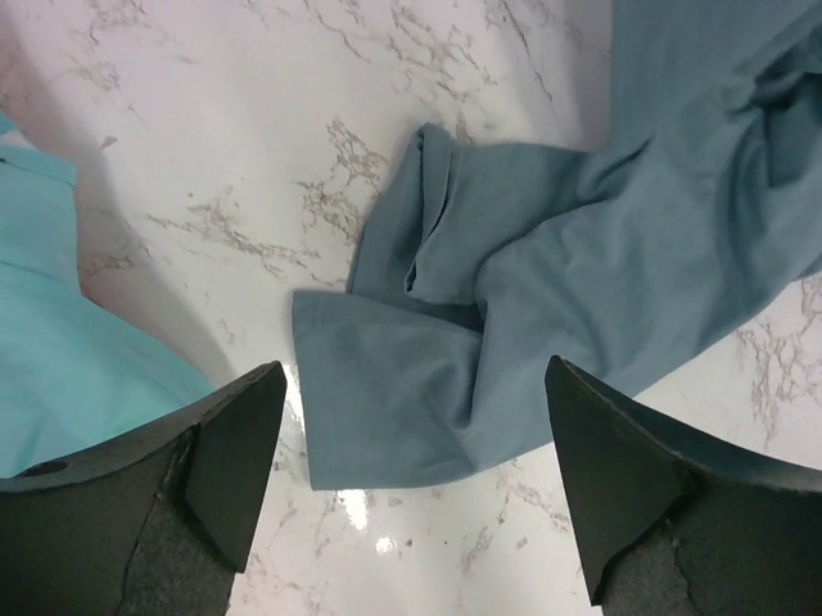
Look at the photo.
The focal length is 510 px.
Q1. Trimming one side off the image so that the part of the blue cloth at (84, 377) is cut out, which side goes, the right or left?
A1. left

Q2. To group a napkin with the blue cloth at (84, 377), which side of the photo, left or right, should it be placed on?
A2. left

